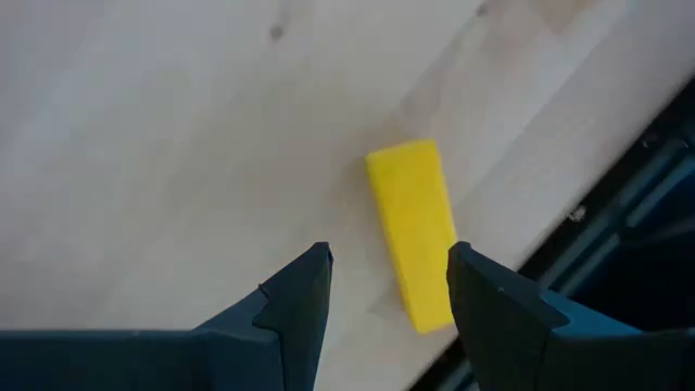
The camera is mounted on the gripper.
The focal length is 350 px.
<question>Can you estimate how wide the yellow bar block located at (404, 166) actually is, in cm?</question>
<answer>approx. 2.7 centimeters</answer>
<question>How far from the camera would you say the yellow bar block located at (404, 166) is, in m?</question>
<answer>approx. 0.131 meters</answer>
